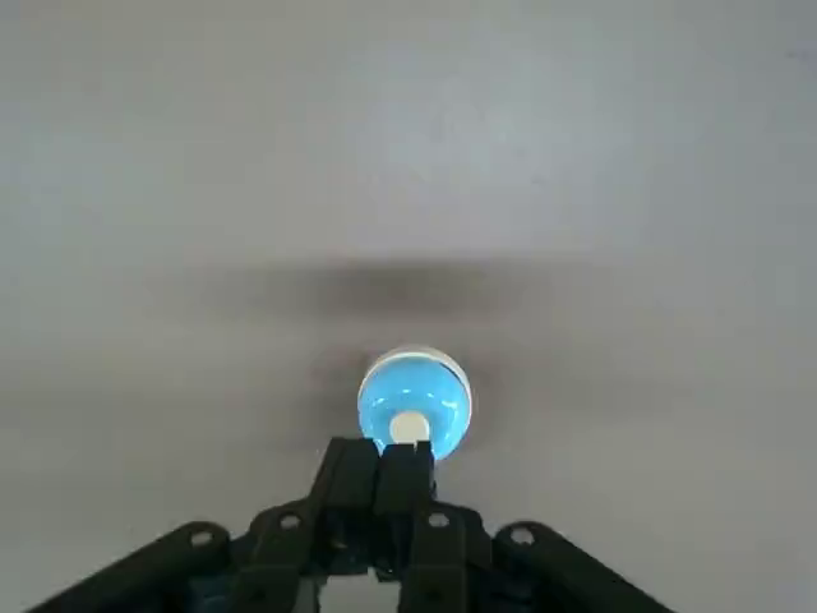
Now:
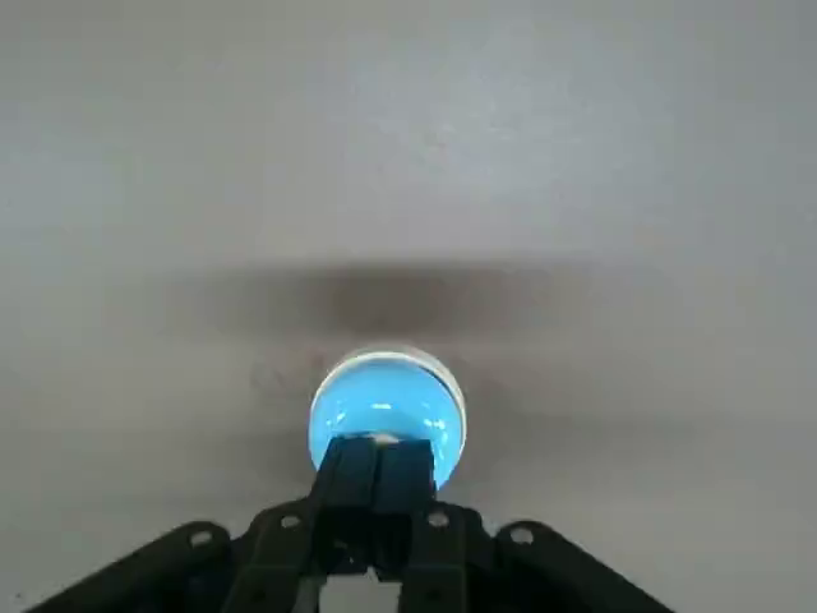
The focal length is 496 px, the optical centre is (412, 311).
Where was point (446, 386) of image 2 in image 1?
[455, 374]
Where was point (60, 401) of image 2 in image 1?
[169, 385]
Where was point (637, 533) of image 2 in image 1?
[598, 488]
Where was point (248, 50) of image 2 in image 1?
[318, 133]
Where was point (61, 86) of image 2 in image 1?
[181, 156]
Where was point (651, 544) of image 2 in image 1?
[608, 497]
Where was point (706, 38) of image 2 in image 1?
[648, 132]
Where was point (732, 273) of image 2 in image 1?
[667, 298]
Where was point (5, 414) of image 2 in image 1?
[128, 393]
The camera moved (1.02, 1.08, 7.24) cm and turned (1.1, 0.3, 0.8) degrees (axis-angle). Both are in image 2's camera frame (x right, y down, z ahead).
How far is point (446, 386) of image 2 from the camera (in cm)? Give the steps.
Match in image 1: (455, 374)
Lens distortion: small
Corrected for the turn = (455, 374) rotated by (-1.1, -0.3, -0.8) degrees = (453, 383)
Parallax in x = 453 - 446 = 7 px, too small to triangulate
Depth ~ 19.1 cm
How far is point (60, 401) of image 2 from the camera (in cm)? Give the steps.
Match in image 1: (169, 385)
Lens distortion: small
Corrected for the turn = (169, 385) rotated by (-1.1, -0.3, -0.8) degrees = (166, 398)
Parallax in x = 166 - 60 = 106 px
Pixels from centre = 166 - 412 = -246 px
Depth = (focal length * move right - pixels from centre * move ahead) / parallax = (496 * 1.02 - (-246) * 7.24) / 106 = (505.92 - (-1781.04)) / 106 = 2286.96 / 106 = 21.6 cm
